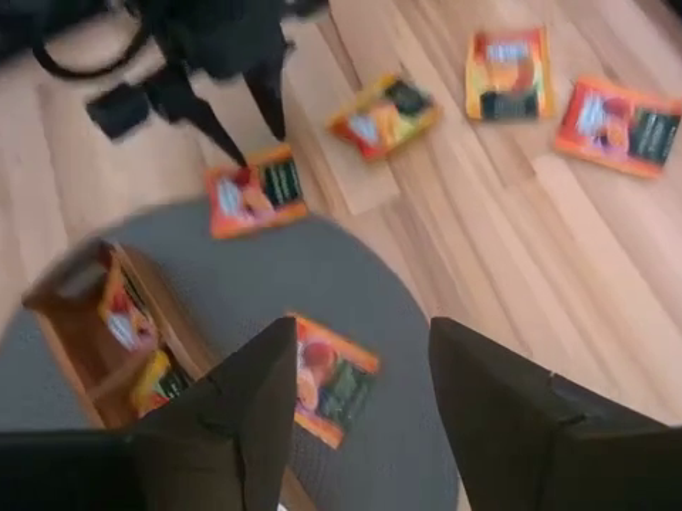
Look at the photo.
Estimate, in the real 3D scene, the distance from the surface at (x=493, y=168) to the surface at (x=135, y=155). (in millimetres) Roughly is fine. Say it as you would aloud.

Three hundred two millimetres

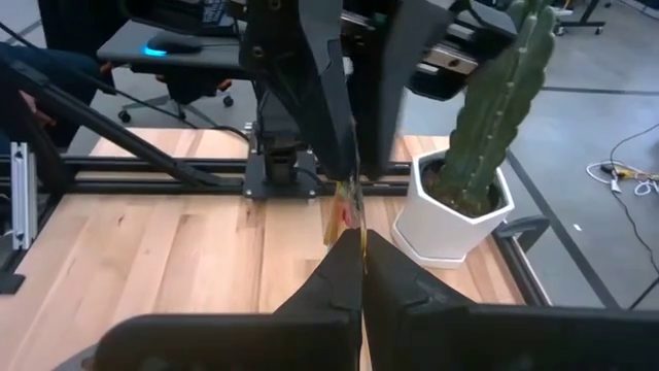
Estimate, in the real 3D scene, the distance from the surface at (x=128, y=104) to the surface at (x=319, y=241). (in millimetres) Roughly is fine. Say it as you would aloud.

Two thousand thirty-three millimetres

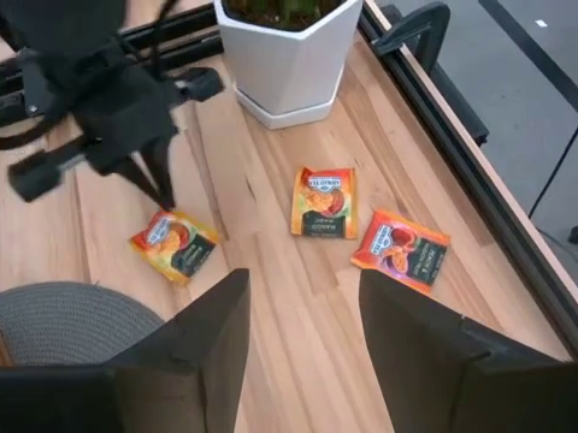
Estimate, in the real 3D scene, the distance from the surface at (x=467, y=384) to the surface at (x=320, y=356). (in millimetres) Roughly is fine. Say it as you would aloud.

Three hundred millimetres

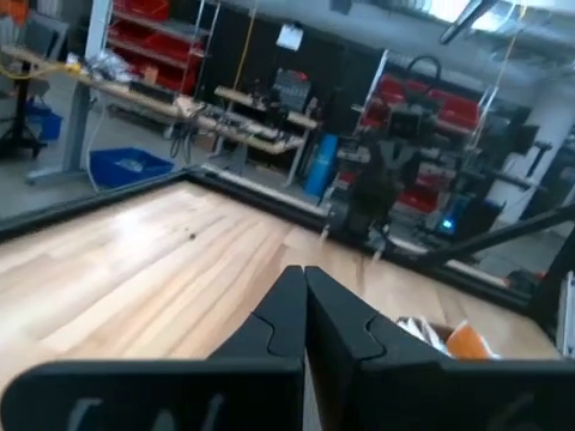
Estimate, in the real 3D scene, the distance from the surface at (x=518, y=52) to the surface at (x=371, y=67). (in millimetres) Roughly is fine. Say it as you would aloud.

One thousand six hundred thirty millimetres

